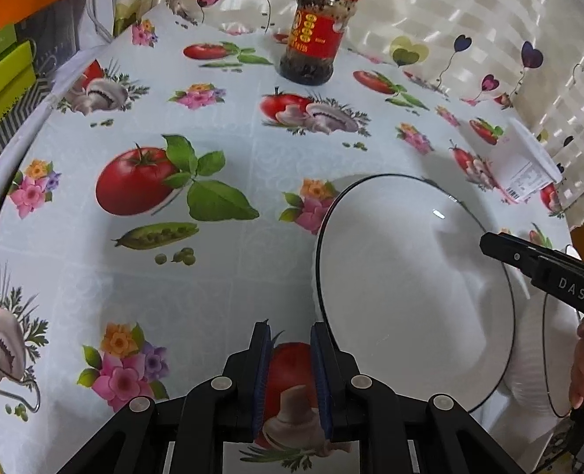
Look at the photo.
For this image, determine the depth of point (420,113). (Unit: centimetres) Number only.
33.5
If you measured from the camera, would point (292,210) or point (370,64) be closer?
point (292,210)
Is point (139,93) further back in the scene than point (64,349)? Write 1 for yes and 0 for no.
1
Could you work out the distance between point (64,349) and point (139,93) (centimetres)? Number only.
25.4
Give me the direct distance from point (292,210) to point (420,113). (Unit: centimetres) Number only.
29.0
Depth reading at point (111,157) (centimetres)? Number only.
17.9
So how far is point (111,157) from point (370,64) (centimetres)? Number only.
42.6
